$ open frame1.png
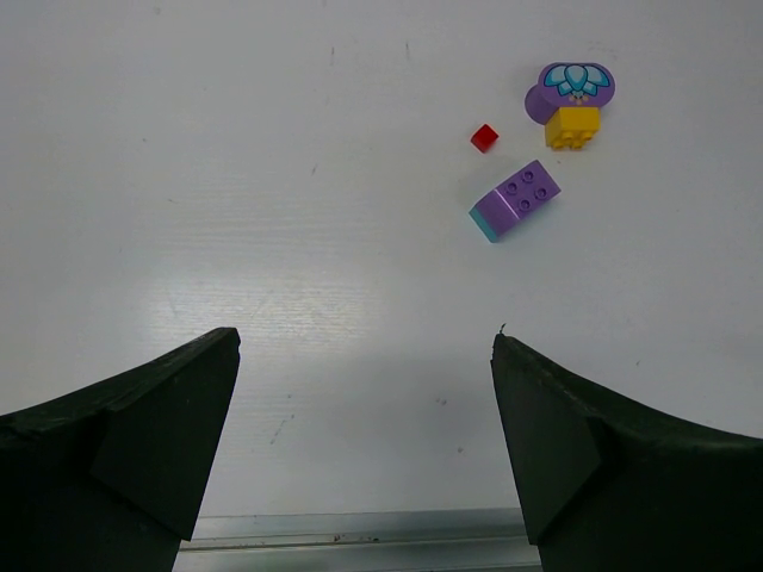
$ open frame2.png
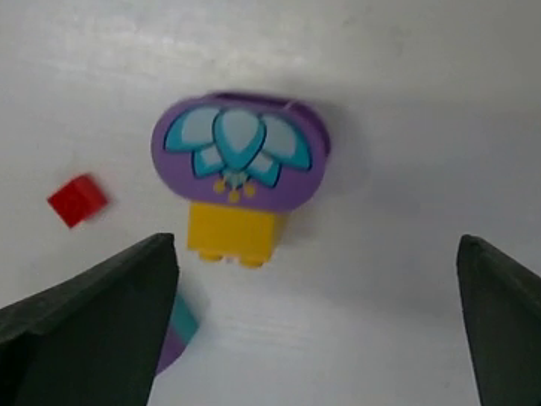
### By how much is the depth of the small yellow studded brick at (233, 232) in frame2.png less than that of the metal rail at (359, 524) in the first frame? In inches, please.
5.5 inches

